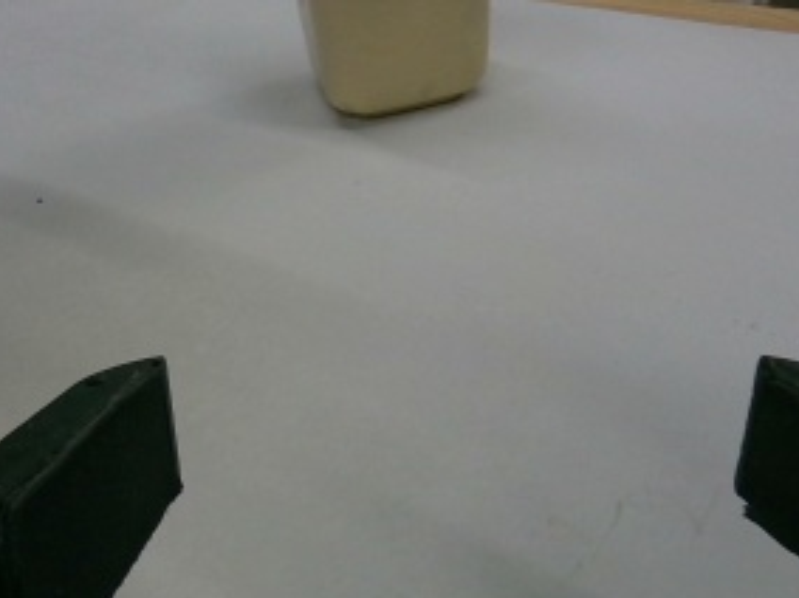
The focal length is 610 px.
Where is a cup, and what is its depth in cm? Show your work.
Pixel: (399, 49)
Edges: (311, 59), (487, 59)
Size in the image = 487 - 311 = 176 px
Physical size: about 8.2 cm
Depth = focal length * physical size / size in the image = 610 * 8.2 / 176 = 28.4 cm
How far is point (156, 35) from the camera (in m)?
0.408
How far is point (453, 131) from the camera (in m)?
0.283
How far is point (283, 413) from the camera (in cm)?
18.0
